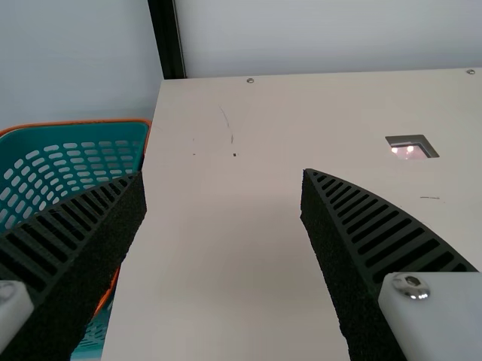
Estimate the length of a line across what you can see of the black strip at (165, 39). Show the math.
True size: about 4.1 cm
Edges: (156, 41), (179, 37)
Apparent size = sqrt((179 - 156)^2 + (41 - 37)^2) = 23 px
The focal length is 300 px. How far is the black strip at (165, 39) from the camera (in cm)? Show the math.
Distance = focal length * true size / apparent size = 300 * 4.1 / 23 = 53.5 cm
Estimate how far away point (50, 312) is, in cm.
7.2
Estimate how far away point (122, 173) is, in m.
0.629
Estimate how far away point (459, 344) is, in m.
0.056
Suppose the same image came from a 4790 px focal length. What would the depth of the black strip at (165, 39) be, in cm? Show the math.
Distance = focal length * true size / apparent size = 4790 * 4.1 / 23 = 853.9 cm
